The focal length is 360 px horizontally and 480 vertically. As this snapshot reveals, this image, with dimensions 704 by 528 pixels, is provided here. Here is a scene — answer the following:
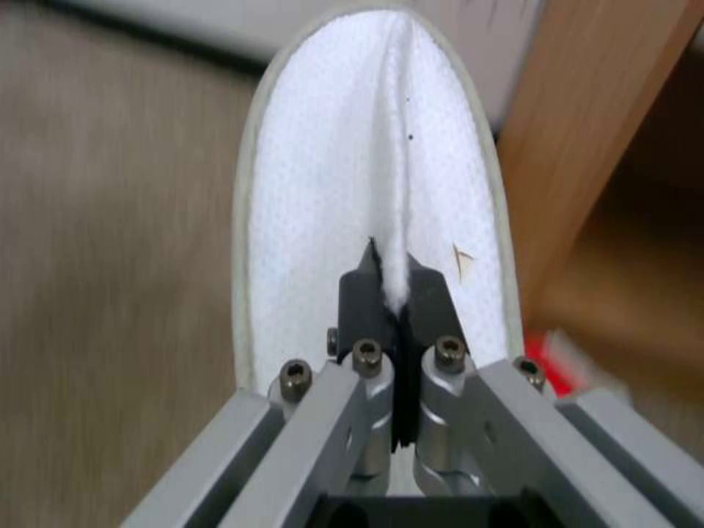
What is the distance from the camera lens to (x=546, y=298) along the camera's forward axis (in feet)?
1.253

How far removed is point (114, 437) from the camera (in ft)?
1.004

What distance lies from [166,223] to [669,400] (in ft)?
2.024

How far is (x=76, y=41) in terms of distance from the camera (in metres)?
0.651

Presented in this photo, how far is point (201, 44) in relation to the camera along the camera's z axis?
670mm

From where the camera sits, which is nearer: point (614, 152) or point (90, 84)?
point (614, 152)

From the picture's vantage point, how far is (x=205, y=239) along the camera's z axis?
44.3cm

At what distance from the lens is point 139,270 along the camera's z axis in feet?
1.321

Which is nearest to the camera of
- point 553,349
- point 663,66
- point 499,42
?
point 663,66

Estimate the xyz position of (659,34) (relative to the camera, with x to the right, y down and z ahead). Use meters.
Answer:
(0.223, -0.128, 0.259)

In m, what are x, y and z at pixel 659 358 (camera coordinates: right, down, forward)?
(0.331, 0.073, 0.383)

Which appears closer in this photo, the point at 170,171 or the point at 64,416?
the point at 64,416

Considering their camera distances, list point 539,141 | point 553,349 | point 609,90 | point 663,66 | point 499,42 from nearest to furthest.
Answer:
point 663,66 → point 609,90 → point 553,349 → point 539,141 → point 499,42

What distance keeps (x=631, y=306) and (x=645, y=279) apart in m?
0.050

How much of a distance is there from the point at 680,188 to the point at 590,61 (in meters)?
0.317

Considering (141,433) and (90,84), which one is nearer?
(141,433)

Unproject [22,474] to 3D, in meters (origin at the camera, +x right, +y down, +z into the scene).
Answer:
(-0.261, 0.122, 0.283)

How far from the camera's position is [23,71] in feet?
1.886

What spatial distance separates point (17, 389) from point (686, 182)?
90.6cm

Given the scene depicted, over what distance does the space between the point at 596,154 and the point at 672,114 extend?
368mm

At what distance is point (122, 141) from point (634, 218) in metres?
0.725

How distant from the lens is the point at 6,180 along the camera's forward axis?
44.5 cm

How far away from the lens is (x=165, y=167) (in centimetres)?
50.3
